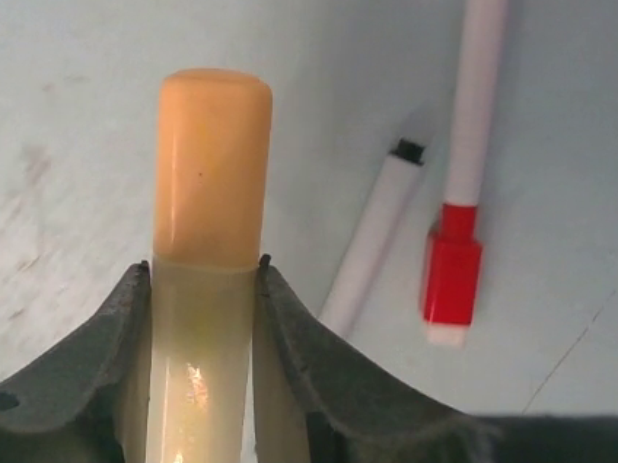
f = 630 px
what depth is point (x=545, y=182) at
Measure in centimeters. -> Maybe 18.1cm.
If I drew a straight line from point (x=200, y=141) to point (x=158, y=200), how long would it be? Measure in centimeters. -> About 1.6cm apart.
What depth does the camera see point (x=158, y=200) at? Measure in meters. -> Approximately 0.129m.
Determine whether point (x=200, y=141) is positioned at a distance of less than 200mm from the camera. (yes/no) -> yes
